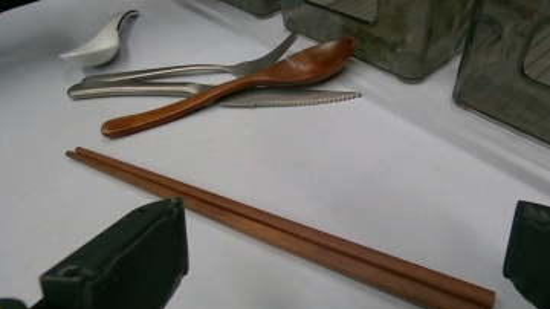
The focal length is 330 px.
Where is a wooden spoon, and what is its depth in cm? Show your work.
Position in the image: (312, 65)
Opposite edges: (113, 137), (351, 50)
Apparent size = √((351 − 113)² + (137 − 50)²) = 253 px
True size ≈ 17.3 cm
Distance from the camera = focal length × true size / apparent size = 330 × 17.3 / 253 = 22.6 cm
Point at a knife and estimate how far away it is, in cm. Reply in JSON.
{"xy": [260, 97], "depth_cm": 23.1}
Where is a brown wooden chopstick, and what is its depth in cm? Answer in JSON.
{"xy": [439, 302], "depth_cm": 12.5}
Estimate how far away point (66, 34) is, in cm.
35.6
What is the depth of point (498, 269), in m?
0.135
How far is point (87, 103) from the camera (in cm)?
25.9
